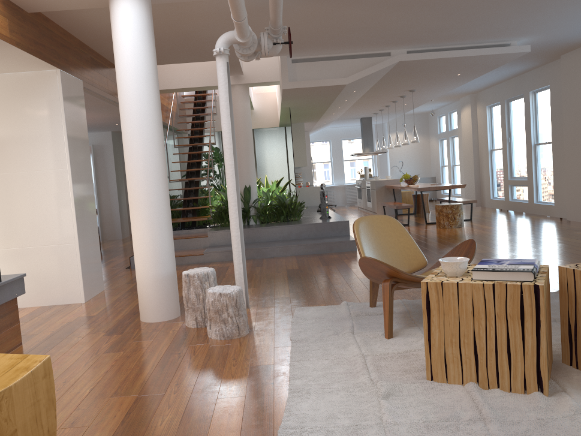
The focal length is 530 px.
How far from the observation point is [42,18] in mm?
4741

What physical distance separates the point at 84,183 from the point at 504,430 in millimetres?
4650

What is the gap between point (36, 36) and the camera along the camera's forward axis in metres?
4.59

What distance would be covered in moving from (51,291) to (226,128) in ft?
8.19

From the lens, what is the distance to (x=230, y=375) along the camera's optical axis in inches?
118

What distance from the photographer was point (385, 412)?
234 centimetres

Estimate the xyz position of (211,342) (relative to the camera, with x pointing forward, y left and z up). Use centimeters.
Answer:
(364, 54, -85)

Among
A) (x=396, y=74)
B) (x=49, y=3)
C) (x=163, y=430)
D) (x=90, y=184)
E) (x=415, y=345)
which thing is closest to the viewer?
(x=163, y=430)

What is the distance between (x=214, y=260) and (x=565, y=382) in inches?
208

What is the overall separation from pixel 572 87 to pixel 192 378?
799 cm

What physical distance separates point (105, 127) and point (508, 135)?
8348 millimetres

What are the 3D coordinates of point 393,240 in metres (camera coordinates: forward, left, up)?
(4.05, -0.79, -0.17)

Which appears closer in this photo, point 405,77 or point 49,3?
point 49,3

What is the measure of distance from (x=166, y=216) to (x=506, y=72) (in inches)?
316

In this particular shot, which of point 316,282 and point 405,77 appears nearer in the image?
point 316,282

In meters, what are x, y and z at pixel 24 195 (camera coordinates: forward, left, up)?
(5.15, 2.58, 0.22)

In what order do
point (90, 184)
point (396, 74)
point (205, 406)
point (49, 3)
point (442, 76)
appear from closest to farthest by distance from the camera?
point (205, 406) → point (49, 3) → point (90, 184) → point (396, 74) → point (442, 76)

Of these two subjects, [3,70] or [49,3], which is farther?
[3,70]

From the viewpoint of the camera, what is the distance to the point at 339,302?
4.47 m

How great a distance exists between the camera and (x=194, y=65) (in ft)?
27.0

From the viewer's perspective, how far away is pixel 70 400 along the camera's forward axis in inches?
110

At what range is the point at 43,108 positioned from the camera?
5093 millimetres

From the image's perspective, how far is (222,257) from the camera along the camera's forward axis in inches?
285
